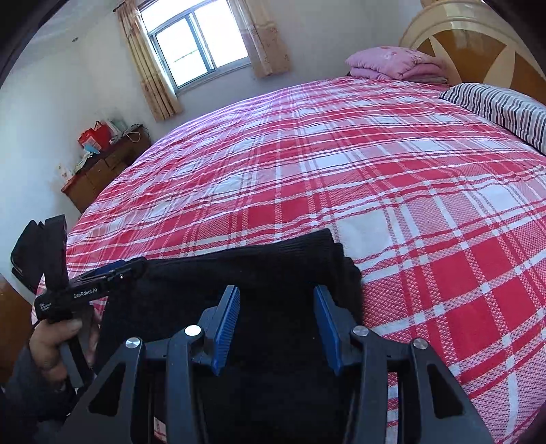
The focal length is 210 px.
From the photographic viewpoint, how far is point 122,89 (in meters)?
1.65

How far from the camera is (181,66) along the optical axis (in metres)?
1.64

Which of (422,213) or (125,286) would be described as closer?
(422,213)

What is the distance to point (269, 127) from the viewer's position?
0.49 meters

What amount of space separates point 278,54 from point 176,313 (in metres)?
2.23

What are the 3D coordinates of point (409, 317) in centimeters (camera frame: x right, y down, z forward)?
(8.1, 4.9, 9.9)

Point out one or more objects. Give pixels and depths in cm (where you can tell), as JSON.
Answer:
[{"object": "pants", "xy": [273, 266]}, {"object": "wooden dresser", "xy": [102, 167], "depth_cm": 148.2}, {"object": "striped pillow", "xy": [505, 109]}, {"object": "dark chair", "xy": [27, 249]}, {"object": "folded pink quilt", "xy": [396, 63]}, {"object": "curtained window", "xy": [201, 44]}]

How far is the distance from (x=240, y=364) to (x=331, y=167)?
9.91 inches

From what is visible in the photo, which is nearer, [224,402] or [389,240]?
[224,402]

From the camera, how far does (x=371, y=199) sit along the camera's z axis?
183 mm

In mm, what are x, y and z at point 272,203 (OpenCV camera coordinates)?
(-2, -37, 245)

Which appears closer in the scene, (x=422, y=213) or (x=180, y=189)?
(x=422, y=213)

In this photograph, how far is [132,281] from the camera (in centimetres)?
19.8

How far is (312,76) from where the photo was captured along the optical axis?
5.444 ft

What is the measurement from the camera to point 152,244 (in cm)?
28.6

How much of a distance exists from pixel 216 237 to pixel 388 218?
183mm

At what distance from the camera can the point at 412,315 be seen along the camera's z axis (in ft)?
0.33

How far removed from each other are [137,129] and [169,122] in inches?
17.27
